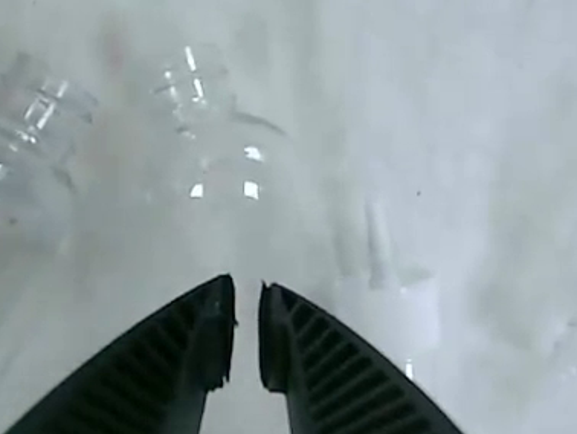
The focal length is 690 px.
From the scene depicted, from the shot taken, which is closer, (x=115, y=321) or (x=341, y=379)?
(x=341, y=379)

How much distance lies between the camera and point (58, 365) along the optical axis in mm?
154

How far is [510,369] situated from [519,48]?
0.243 ft

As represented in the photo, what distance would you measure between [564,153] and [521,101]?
1.6cm

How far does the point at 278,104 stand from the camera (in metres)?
0.153

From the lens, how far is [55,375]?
0.154m

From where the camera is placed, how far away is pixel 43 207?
15.0 cm

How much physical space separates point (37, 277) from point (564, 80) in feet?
0.415

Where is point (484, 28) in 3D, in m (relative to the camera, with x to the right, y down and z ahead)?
(0.044, -0.042, 0.157)

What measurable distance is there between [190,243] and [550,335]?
8.8 centimetres

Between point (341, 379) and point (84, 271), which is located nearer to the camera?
point (341, 379)

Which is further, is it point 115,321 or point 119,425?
point 115,321

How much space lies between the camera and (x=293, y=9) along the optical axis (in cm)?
14.9

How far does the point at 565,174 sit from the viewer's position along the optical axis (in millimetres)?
162

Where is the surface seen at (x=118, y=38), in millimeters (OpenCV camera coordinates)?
(-37, -39, 149)

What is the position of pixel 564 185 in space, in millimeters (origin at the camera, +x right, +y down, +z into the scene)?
(63, -7, 162)

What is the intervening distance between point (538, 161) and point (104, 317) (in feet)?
0.344

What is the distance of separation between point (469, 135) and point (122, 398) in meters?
0.098

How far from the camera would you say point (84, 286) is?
0.153 m

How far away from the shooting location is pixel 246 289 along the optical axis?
15.9cm

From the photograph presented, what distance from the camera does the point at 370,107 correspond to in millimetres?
156
